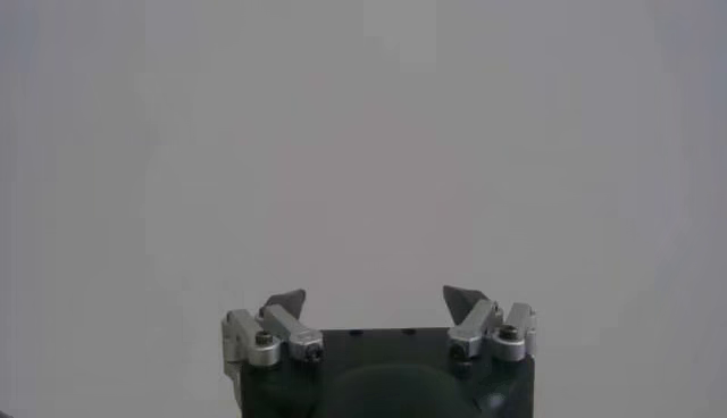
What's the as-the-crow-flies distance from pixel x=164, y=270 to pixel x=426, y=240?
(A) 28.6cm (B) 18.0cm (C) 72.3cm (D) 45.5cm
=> (A) 28.6cm
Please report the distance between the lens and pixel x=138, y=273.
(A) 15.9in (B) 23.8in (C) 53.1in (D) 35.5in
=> (A) 15.9in
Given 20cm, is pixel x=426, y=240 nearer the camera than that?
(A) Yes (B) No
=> (B) No
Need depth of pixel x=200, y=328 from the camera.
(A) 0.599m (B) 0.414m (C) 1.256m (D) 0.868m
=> (B) 0.414m
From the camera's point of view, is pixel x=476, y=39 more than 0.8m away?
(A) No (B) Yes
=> (A) No
